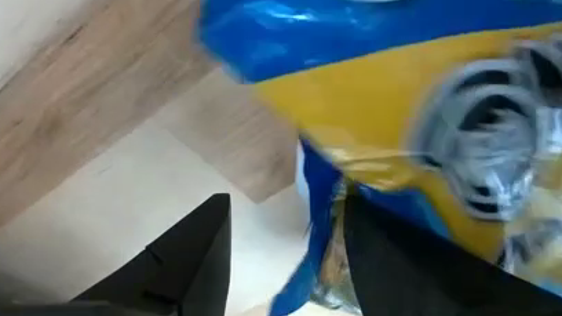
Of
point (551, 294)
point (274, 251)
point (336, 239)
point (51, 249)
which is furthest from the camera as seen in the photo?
point (274, 251)

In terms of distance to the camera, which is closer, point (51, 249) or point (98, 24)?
point (98, 24)

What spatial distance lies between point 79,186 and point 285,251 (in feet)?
0.23

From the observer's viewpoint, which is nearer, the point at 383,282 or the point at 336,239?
the point at 383,282

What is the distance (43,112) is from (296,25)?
6.4 cm

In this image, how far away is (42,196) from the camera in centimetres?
11.5

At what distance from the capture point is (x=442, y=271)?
71mm

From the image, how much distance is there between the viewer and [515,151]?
0.257ft

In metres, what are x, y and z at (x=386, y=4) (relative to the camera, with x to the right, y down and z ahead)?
(0.017, -0.025, 0.073)

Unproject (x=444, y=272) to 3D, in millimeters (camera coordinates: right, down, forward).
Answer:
(25, 17, 70)

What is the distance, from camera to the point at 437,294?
0.07 metres

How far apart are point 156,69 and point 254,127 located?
0.098 ft

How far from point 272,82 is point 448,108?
3.0 centimetres

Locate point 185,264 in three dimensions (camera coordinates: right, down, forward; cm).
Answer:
(-1.5, 1.7, 7.0)

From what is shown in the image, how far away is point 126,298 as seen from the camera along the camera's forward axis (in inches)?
2.32

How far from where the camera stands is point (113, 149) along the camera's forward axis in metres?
0.11

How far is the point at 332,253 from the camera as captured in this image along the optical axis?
0.11m

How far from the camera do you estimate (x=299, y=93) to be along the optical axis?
3.14 inches

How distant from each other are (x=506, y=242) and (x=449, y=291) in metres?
0.03

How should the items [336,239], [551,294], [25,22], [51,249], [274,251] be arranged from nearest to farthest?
[551,294] < [25,22] < [336,239] < [51,249] < [274,251]

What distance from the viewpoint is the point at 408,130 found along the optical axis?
7.9cm

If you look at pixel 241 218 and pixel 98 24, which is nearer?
pixel 98 24
